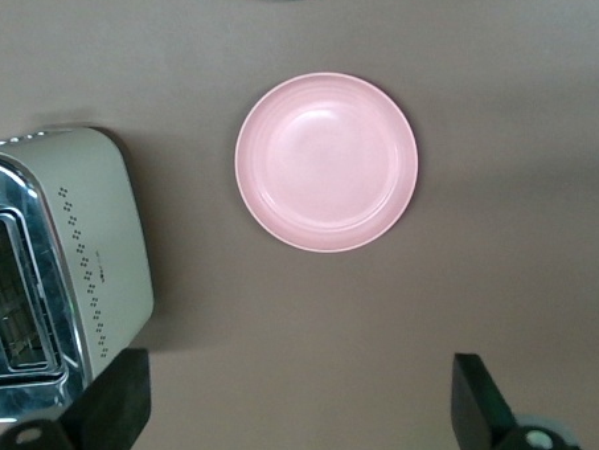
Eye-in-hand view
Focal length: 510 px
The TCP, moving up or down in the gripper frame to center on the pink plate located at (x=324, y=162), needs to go 5 cm up.
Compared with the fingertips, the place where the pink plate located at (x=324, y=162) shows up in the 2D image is higher.
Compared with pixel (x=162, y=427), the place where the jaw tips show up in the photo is higher.
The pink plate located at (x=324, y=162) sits 42 cm from the gripper's fingertips.
